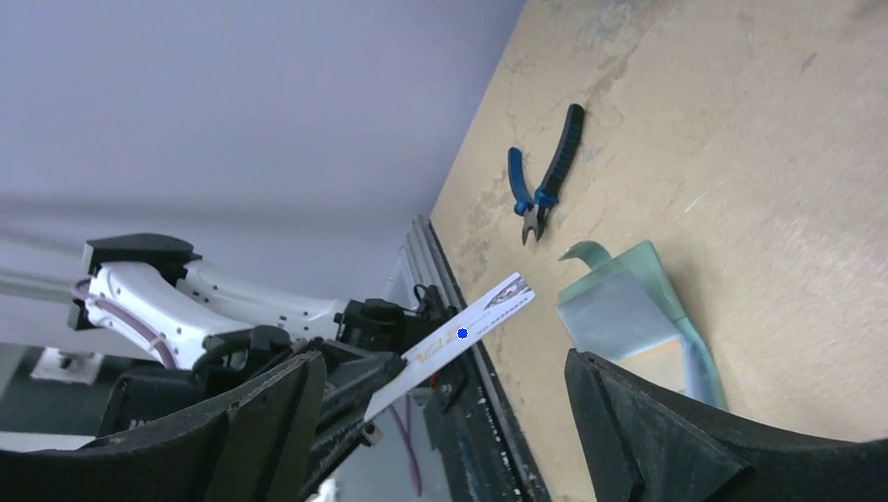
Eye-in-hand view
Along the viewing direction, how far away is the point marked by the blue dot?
about 20.1 centimetres

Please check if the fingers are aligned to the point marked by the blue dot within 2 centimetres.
no

